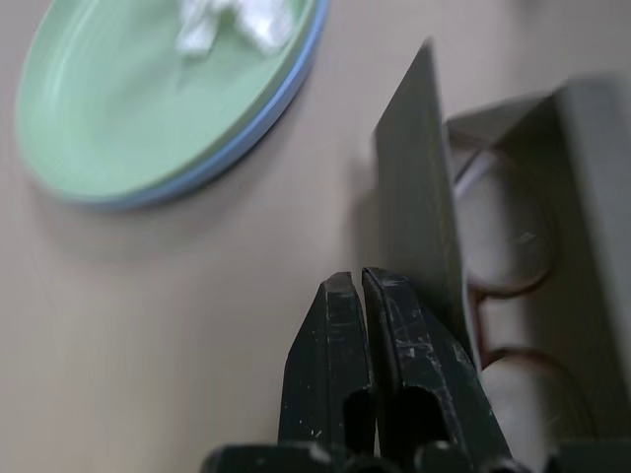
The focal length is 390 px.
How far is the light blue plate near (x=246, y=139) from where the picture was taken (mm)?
168 millimeters.
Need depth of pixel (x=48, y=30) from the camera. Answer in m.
0.234 meters.
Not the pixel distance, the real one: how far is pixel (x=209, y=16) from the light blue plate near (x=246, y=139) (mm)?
87 millimeters.
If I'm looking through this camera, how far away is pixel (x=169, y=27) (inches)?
8.7 inches.
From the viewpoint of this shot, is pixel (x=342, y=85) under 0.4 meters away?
Yep.
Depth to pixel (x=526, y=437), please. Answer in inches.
4.2 inches.
